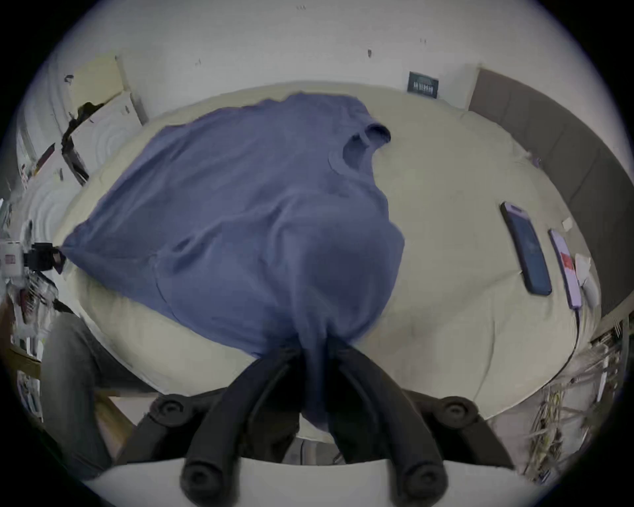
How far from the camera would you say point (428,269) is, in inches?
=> 5.8 inches
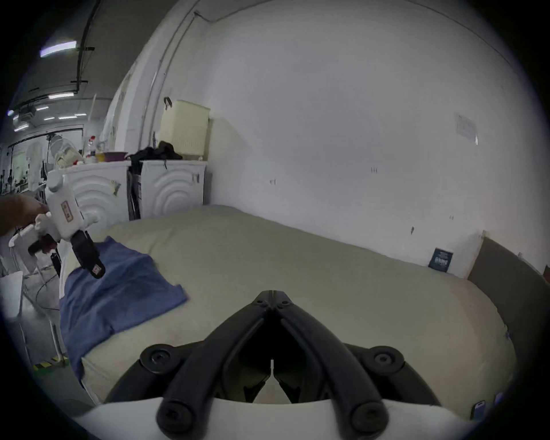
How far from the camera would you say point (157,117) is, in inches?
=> 49.7 inches
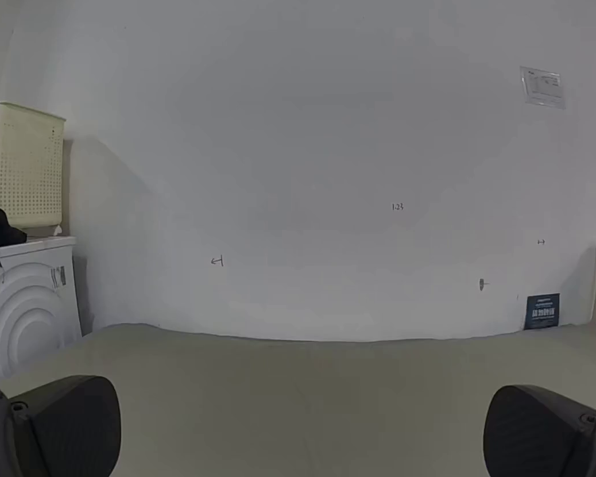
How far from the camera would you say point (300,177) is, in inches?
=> 44.0 inches
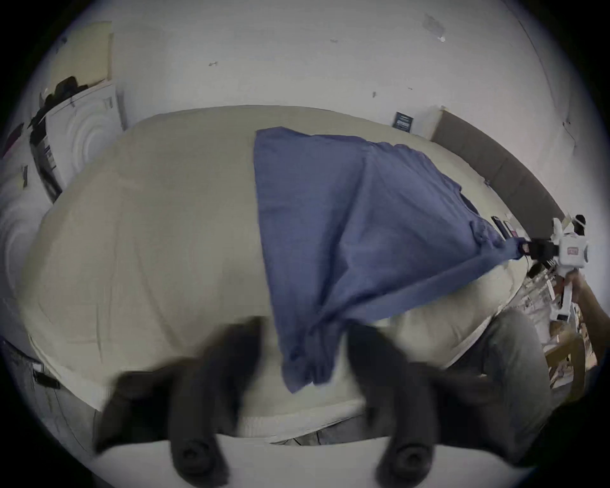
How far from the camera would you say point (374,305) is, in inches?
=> 6.4 inches
